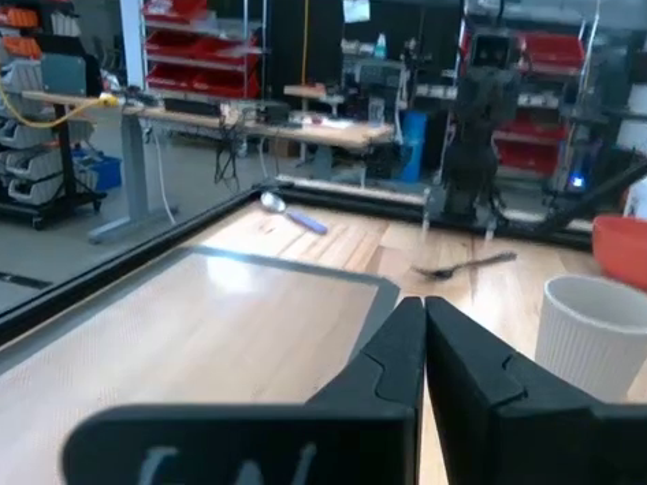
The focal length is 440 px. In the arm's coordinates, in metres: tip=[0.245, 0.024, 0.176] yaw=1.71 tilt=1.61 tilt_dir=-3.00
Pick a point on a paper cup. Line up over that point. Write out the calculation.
Paper cup: at (575, 353)
Where the gripper would land: below the picture
Offset right in the picture: about 0.136 m
Offset up in the picture: about 0.173 m
Picture right, in the arm's axes = (cos(yaw), sin(yaw)) = (cos(1.71), sin(1.71)) = (-0.139, 0.990)
Picture up, in the arm's axes = (-sin(yaw), cos(yaw)) = (-0.990, -0.139)
Move = offset right * picture right + offset up * picture up = 0.136 * (-0.139, 0.990) + 0.173 * (-0.990, -0.139) = (-0.190, 0.111) m
Target = tip + move = (0.245, 0.024) + (-0.190, 0.111) = (0.055, 0.135) m
Distance to move = sqrt((-0.190)^2 + 0.111^2) = 0.220 m
Lined up before moving (within 0.02 m)? 0.220 >= 0.02, so no
